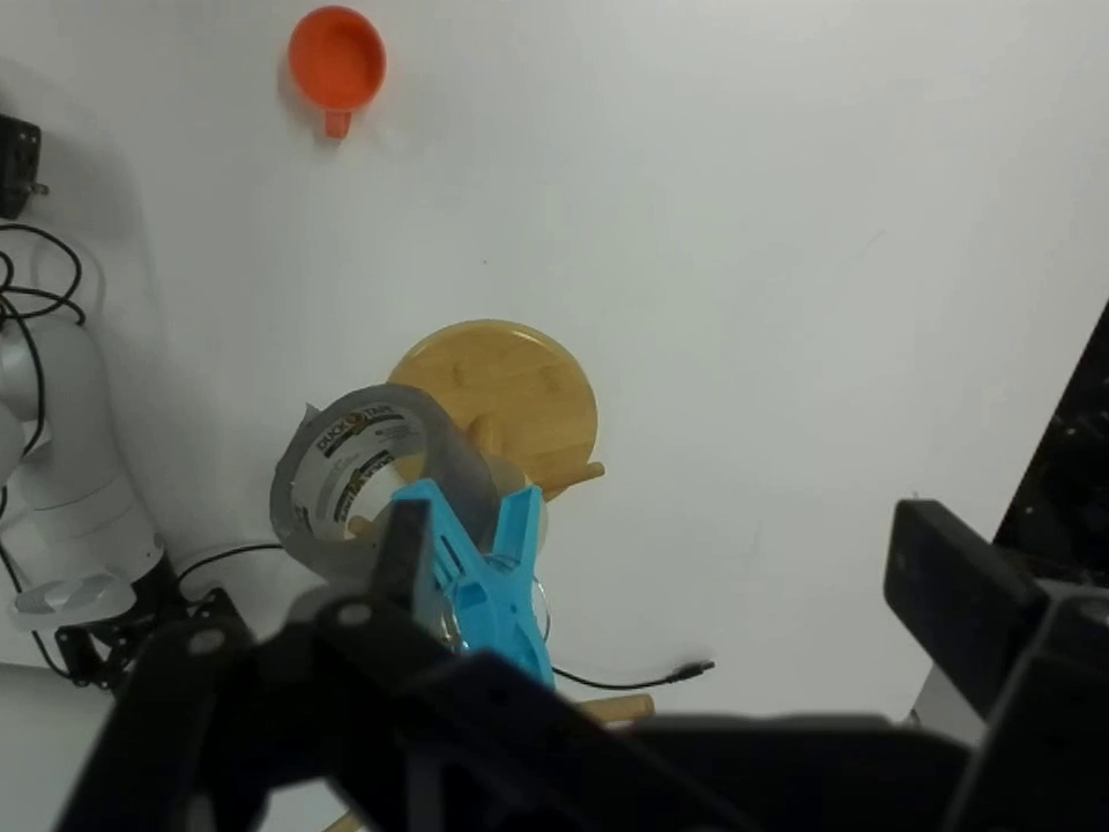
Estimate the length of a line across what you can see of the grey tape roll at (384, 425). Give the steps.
Real span ≈ 10.5 cm
Opposite edges: (271, 506), (480, 455)
Span in the image = √((480 - 271)² + (506 - 455)²) = 215 px
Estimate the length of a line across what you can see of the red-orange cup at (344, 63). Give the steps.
Real span ≈ 5.8 cm
Opposite edges: (301, 90), (382, 41)
Span in the image = √((382 - 301)² + (90 - 41)²) = 95 px
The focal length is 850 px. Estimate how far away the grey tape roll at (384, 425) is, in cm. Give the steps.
Depth = focal length × real span / span in the image = 850 × 10.5 / 215 = 41.5 cm
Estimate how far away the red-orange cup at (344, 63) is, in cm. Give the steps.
Depth = focal length × real span / span in the image = 850 × 5.8 / 95 = 51.9 cm
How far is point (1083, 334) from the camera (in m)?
0.60
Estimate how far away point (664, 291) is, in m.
0.60
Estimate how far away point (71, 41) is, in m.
0.55
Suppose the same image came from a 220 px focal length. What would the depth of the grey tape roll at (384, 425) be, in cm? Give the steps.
Depth = focal length × real span / span in the image = 220 × 10.5 / 215 = 10.7 cm
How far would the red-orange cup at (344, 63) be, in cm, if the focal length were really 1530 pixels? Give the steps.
Depth = focal length × real span / span in the image = 1530 × 5.8 / 95 = 93.4 cm
